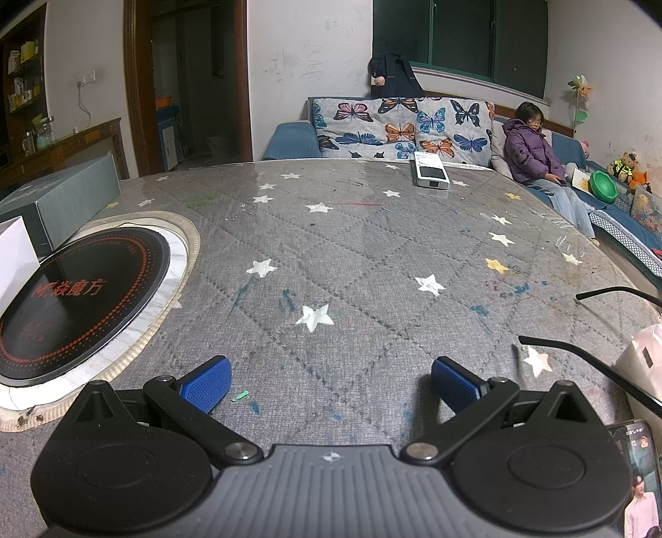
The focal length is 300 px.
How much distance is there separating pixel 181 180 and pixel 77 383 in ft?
1.147

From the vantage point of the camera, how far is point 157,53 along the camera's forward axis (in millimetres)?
2320

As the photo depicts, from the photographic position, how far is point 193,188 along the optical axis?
36.8 cm

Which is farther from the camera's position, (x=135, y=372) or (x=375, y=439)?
(x=135, y=372)

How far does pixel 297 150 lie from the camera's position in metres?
1.075

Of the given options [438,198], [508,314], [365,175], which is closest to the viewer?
[508,314]

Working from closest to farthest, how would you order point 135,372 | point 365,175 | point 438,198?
point 135,372 → point 438,198 → point 365,175

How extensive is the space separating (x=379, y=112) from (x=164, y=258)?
1.573 metres

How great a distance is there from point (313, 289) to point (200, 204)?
0.208m

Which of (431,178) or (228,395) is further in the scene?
(431,178)

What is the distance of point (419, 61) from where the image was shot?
1.995 meters

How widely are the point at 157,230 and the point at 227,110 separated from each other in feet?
11.684

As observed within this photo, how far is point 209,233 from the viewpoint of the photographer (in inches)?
10.33

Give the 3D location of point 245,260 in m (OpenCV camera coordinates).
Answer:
(-0.065, -0.018, 0.225)

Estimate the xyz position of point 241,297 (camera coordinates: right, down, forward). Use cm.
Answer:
(-5.7, 0.8, 19.1)

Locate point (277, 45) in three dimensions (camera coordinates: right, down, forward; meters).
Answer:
(-0.309, -1.384, 1.370)

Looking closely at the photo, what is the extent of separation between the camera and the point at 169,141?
2.416m

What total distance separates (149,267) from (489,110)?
202.2cm

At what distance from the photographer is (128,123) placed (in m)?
1.486

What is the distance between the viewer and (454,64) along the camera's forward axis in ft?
6.603

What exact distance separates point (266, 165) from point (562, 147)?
241.6 centimetres

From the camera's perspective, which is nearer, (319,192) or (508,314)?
(508,314)

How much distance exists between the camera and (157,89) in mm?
2535
